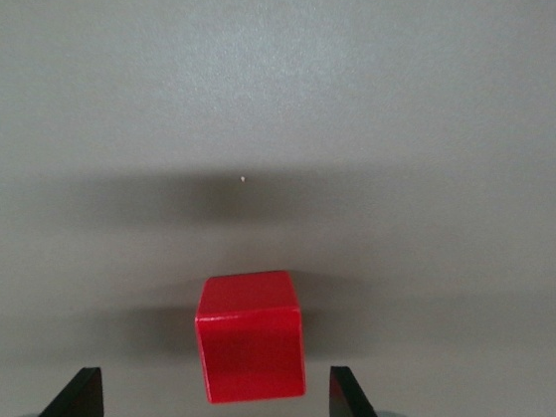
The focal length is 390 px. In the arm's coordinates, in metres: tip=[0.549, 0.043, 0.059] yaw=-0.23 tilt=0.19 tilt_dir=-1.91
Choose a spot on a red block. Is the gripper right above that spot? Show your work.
Red block: pixel (248, 315)
Going straight down, the gripper lands at: (220, 346)
Offset right in the image: about 0.014 m
Offset up in the image: about 0.016 m
Image right, in the arm's axes = (cos(yaw), sin(yaw)) = (cos(-0.23), sin(-0.23)) = (0.974, -0.228)
Image up, in the arm's axes = (-sin(yaw), cos(yaw)) = (0.228, 0.974)
Move = offset right * image right + offset up * image up = 0.014 * (0.974, -0.228) + 0.016 * (0.228, 0.974) = (0.017, 0.012) m
Goal = tip + move = (0.549, 0.043) + (0.017, 0.012) = (0.566, 0.055) m
Length of the move = sqrt(0.017^2 + 0.012^2) = 0.021 m
Lined up (within 0.02 m)? 0.021 >= 0.02, so no
